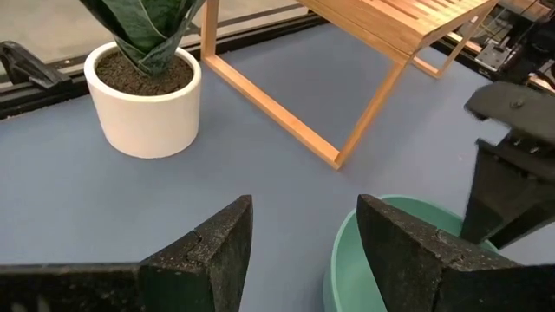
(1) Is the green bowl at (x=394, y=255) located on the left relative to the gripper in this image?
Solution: no
